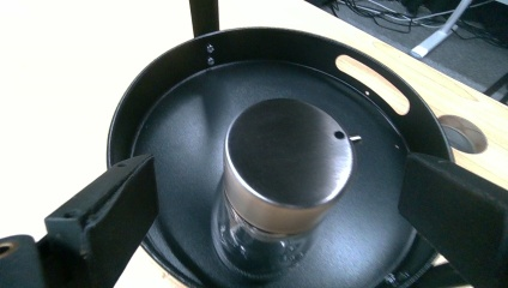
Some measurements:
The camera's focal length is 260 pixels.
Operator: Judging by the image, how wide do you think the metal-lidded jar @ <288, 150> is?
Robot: 3.9 cm
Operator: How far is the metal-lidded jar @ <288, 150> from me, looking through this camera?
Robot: 9.9 cm
